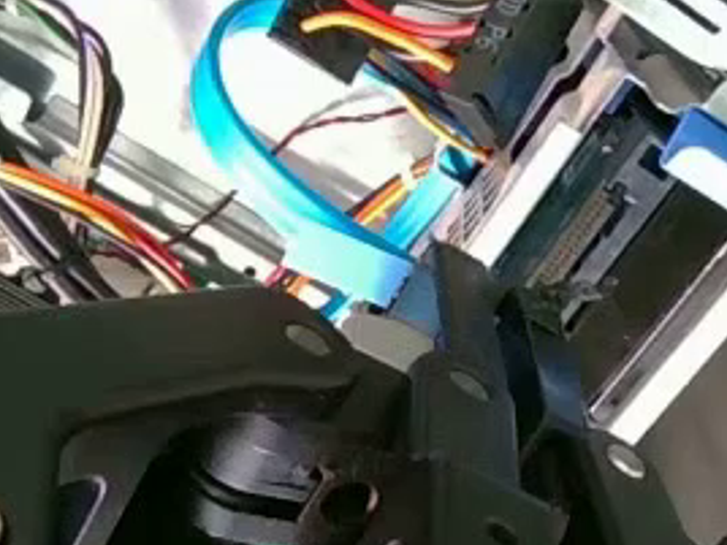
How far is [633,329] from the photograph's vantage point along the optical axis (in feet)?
0.614

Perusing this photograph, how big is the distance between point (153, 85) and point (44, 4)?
54 millimetres

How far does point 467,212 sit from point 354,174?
0.127 meters

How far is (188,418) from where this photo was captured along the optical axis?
0.098 m

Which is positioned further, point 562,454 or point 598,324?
point 598,324

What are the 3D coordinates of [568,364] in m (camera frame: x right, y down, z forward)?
(0.027, 0.012, 0.139)

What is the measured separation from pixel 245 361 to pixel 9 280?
256 mm

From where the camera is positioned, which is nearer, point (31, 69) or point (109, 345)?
point (109, 345)

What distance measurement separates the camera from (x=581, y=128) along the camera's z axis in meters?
0.184

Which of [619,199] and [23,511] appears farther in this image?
[619,199]

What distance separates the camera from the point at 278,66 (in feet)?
1.089

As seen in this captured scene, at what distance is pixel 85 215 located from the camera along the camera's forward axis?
0.248m

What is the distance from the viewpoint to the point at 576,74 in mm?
189

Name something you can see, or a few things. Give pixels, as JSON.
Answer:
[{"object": "flat glossy blue SATA cable", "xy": [242, 147]}, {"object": "black plug", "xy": [519, 39]}]

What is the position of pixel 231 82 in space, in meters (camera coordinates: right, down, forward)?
(-0.040, -0.057, 0.336)

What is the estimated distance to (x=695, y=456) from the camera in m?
0.302

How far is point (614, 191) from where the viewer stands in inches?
7.07

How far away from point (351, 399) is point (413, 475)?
0.018 metres
